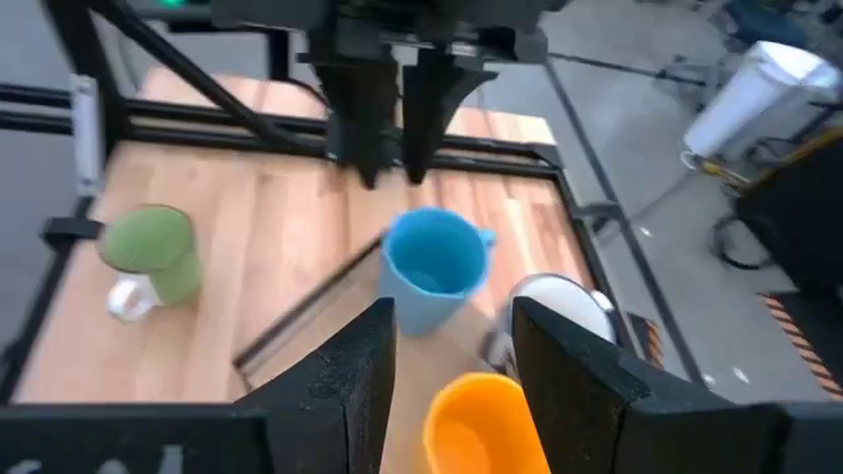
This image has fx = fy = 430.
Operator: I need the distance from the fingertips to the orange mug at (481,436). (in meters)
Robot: 0.280 meters
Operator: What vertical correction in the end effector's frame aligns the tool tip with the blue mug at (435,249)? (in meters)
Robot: 0.093 meters down
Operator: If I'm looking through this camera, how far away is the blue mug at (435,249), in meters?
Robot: 0.399 meters
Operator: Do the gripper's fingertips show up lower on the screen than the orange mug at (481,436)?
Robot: no
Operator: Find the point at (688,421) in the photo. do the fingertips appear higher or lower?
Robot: higher
